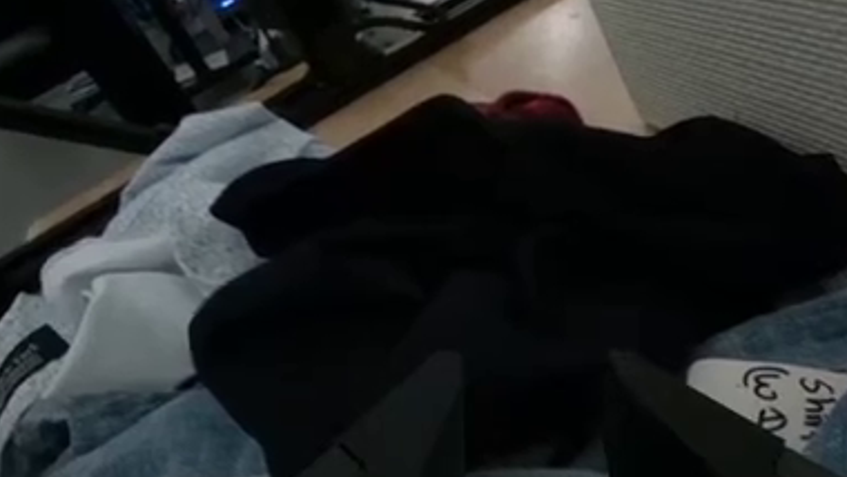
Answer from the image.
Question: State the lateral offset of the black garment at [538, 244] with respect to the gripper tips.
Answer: Roughly 10mm to the right.

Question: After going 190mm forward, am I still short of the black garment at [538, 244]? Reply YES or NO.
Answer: NO

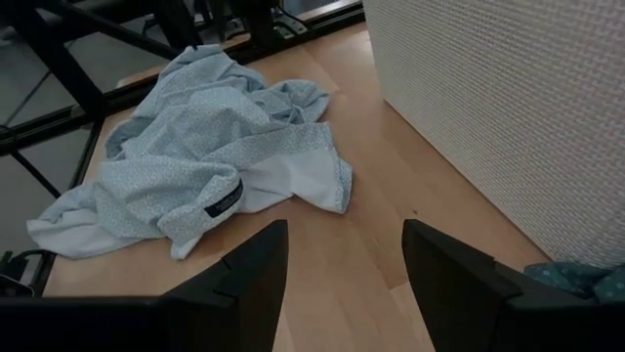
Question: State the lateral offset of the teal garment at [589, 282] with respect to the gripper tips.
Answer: Roughly 172mm to the right.

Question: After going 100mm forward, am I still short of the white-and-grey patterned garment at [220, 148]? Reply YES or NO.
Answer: YES

